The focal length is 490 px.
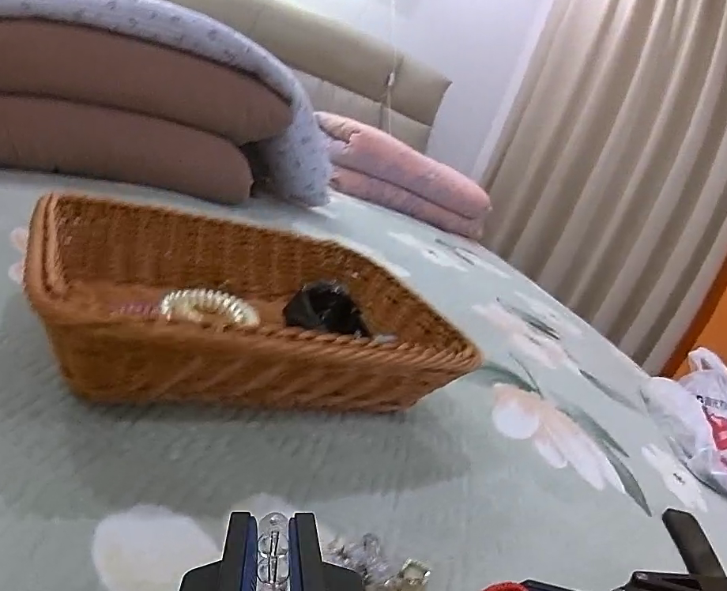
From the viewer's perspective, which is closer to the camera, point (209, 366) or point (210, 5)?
point (209, 366)

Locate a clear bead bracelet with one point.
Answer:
[271, 570]

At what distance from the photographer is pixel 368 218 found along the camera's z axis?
1164 millimetres

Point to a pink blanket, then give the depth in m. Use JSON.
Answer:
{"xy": [405, 175], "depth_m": 1.494}

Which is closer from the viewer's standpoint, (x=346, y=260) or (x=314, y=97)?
(x=346, y=260)

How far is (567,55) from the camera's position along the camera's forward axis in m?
2.097

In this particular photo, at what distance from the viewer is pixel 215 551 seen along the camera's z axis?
17.0 cm

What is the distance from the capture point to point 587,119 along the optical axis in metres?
1.974

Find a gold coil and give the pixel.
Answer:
(206,305)

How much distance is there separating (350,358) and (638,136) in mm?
2101

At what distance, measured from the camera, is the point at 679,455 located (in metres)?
0.636

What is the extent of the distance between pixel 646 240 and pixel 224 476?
196.0 centimetres

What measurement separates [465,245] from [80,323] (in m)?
1.445

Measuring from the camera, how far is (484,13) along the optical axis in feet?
7.153

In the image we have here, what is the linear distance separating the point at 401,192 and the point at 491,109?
1311mm

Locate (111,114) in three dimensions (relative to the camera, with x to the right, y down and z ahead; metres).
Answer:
(-0.331, -0.271, 0.585)

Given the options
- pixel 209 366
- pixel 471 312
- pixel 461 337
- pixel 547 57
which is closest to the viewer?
pixel 209 366

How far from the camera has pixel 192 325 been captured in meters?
0.197

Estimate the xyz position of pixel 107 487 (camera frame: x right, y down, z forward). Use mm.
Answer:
(-107, 78, 173)

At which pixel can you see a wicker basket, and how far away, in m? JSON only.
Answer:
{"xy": [160, 350], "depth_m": 0.198}

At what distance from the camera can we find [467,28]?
7.157 feet

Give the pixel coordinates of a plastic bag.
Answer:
(713, 429)
